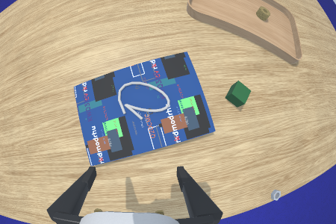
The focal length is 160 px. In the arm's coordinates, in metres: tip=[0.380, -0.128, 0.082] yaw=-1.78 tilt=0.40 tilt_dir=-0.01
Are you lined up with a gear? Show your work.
Gear: pixel (262, 13)
Spot straight below the gripper: (144, 159)
Error right in the picture ≈ 0.277 m
Error up in the picture ≈ 0.308 m
Picture right, in the arm's axes = (cos(yaw), sin(yaw)) = (cos(-1.78), sin(-1.78)) = (-0.208, -0.978)
Picture up, in the arm's axes = (-sin(yaw), cos(yaw)) = (0.978, -0.208)
Move = error right * picture right + error up * picture up = 0.277 * (-0.208, -0.978) + 0.308 * (0.978, -0.208) = (0.244, -0.335) m
Target = tip + move = (0.380, -0.128) + (0.244, -0.335) = (0.624, -0.463) m
Length of the move = sqrt(0.244^2 + (-0.335)^2) = 0.414 m
Lined up (within 0.02 m)? 0.414 >= 0.02, so no
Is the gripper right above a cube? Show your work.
Cube: pixel (238, 94)
Spot straight below the gripper: (144, 159)
Error right in the picture ≈ 0.151 m
Error up in the picture ≈ 0.098 m
Picture right, in the arm's axes = (cos(yaw), sin(yaw)) = (cos(-1.78), sin(-1.78)) = (-0.208, -0.978)
Picture up, in the arm's axes = (-sin(yaw), cos(yaw)) = (0.978, -0.208)
Move = error right * picture right + error up * picture up = 0.151 * (-0.208, -0.978) + 0.098 * (0.978, -0.208) = (0.064, -0.168) m
Target = tip + move = (0.380, -0.128) + (0.064, -0.168) = (0.444, -0.296) m
Length of the move = sqrt(0.064^2 + (-0.168)^2) = 0.180 m
Lined up (within 0.02 m)? 0.180 >= 0.02, so no
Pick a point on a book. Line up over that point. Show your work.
Book: pixel (154, 128)
Spot straight below the gripper: (144, 159)
Error right in the picture ≈ 0.016 m
Error up in the picture ≈ 0.048 m
Picture right, in the arm's axes = (cos(yaw), sin(yaw)) = (cos(-1.78), sin(-1.78)) = (-0.208, -0.978)
Picture up, in the arm's axes = (-sin(yaw), cos(yaw)) = (0.978, -0.208)
Move = error right * picture right + error up * picture up = 0.016 * (-0.208, -0.978) + 0.048 * (0.978, -0.208) = (0.044, -0.026) m
Target = tip + move = (0.380, -0.128) + (0.044, -0.026) = (0.424, -0.154) m
Length of the move = sqrt(0.044^2 + (-0.026)^2) = 0.051 m
Lined up before moving (within 0.02 m)? 0.051 >= 0.02, so no
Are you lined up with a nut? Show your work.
Nut: pixel (277, 195)
Spot straight below the gripper: (144, 159)
Error right in the picture ≈ 0.262 m
Error up in the picture ≈ -0.088 m
Picture right, in the arm's axes = (cos(yaw), sin(yaw)) = (cos(-1.78), sin(-1.78)) = (-0.208, -0.978)
Picture up, in the arm's axes = (-sin(yaw), cos(yaw)) = (0.978, -0.208)
Move = error right * picture right + error up * picture up = 0.262 * (-0.208, -0.978) + (-0.088) * (0.978, -0.208) = (-0.141, -0.238) m
Target = tip + move = (0.380, -0.128) + (-0.141, -0.238) = (0.239, -0.366) m
Length of the move = sqrt((-0.141)^2 + (-0.238)^2) = 0.277 m
Lined up (within 0.02 m)? 0.277 >= 0.02, so no
